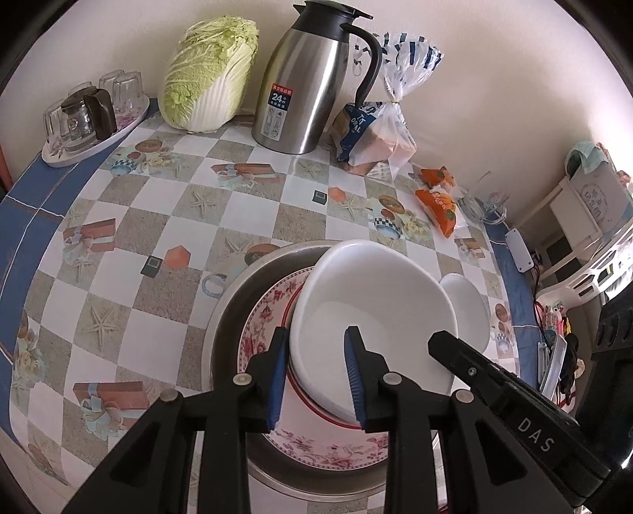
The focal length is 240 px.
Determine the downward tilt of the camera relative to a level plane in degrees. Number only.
54
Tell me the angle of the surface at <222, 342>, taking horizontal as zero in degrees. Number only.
15
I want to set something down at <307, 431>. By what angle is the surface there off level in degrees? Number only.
18
